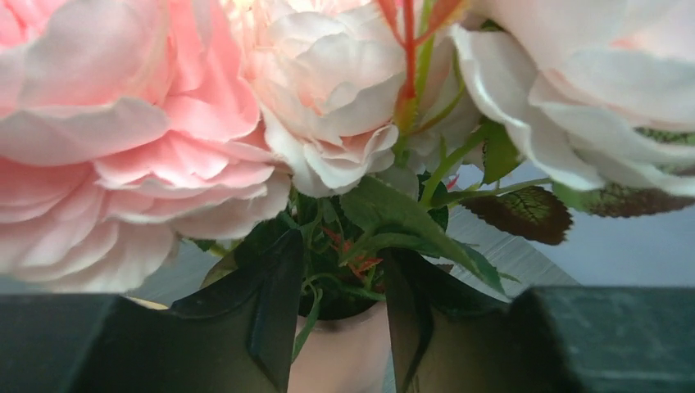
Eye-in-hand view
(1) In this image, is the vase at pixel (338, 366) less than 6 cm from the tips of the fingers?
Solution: No
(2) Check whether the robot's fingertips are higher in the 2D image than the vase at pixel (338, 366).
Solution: Yes
